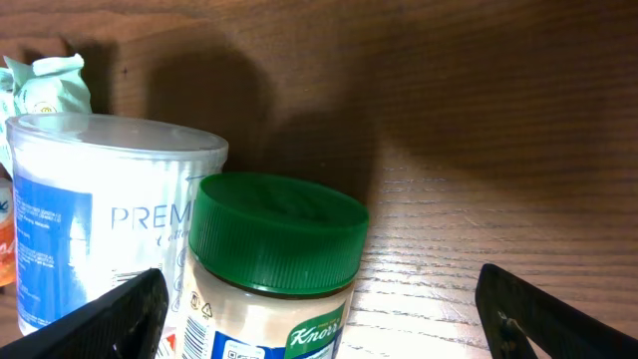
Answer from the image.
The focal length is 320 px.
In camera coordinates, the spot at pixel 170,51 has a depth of 0.175 m.
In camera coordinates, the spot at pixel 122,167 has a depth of 0.105 m.
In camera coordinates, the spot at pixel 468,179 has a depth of 0.136 m.
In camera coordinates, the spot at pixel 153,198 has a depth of 0.113 m.
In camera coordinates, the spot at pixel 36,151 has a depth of 0.104 m.
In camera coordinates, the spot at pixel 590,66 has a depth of 0.118 m.
